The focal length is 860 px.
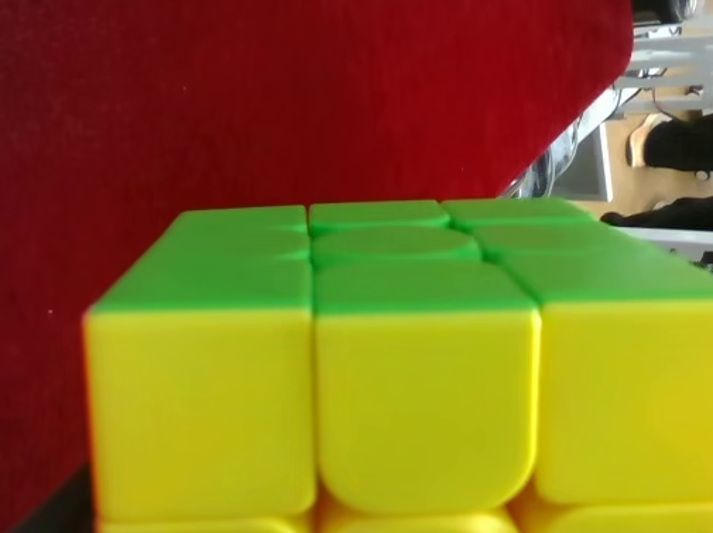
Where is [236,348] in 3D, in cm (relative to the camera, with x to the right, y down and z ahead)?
(-0.9, 0.7, 6.8)

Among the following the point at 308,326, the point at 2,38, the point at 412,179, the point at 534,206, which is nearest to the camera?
the point at 308,326

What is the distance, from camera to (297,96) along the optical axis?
0.433 metres

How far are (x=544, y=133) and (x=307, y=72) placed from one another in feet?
0.885

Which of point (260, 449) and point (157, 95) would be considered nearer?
point (260, 449)

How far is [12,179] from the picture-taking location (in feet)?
1.039

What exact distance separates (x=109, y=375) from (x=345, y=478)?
20mm

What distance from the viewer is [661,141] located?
2.521m

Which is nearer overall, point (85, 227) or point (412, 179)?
point (85, 227)

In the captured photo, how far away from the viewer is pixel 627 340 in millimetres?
69

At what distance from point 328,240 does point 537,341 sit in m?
0.032

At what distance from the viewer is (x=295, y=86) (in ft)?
1.417

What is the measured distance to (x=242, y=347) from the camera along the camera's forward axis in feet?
0.223

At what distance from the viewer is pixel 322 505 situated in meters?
0.073

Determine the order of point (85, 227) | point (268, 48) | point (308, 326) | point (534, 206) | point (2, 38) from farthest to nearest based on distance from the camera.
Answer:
point (268, 48) > point (85, 227) > point (2, 38) > point (534, 206) > point (308, 326)

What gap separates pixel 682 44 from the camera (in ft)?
4.171

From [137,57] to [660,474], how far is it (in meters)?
0.324

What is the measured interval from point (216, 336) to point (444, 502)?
2.3cm

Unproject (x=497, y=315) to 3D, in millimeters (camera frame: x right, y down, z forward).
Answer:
(11, 4, 68)

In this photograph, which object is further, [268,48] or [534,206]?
[268,48]

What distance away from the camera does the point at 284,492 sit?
2.77 inches

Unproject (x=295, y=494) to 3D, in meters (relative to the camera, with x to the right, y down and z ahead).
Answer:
(-0.005, 0.019, 0.070)
